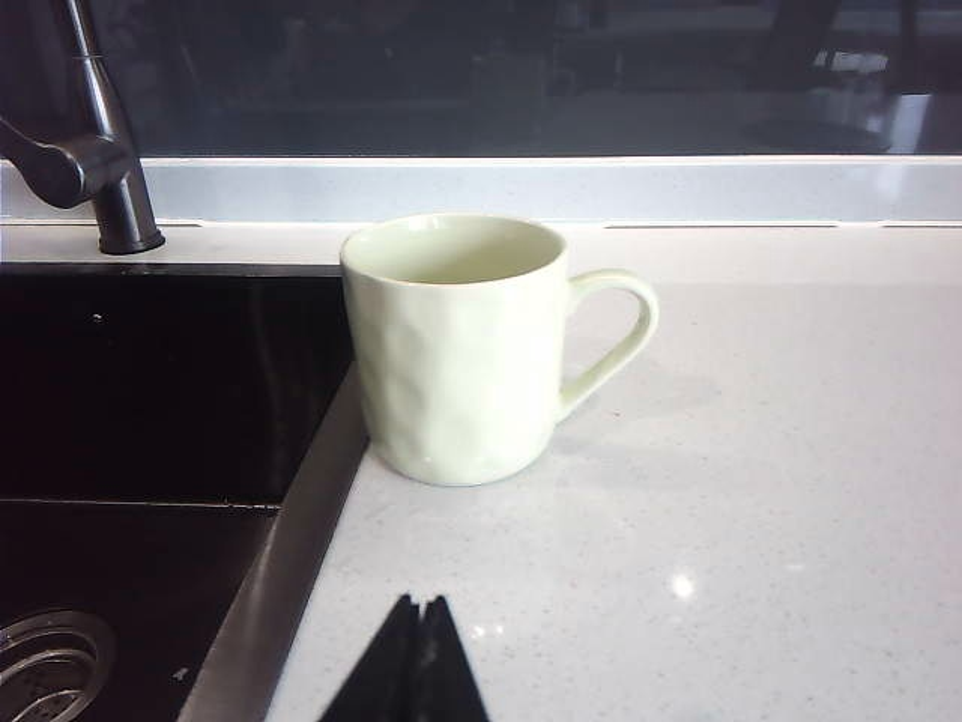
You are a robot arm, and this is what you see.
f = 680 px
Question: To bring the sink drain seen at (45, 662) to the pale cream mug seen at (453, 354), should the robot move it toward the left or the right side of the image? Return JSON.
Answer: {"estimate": "right"}

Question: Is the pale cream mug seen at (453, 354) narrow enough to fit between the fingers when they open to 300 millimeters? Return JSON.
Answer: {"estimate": true}

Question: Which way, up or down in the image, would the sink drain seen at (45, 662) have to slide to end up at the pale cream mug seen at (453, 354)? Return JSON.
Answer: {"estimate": "up"}

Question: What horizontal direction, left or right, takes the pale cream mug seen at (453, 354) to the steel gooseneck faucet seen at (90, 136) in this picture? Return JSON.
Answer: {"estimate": "left"}

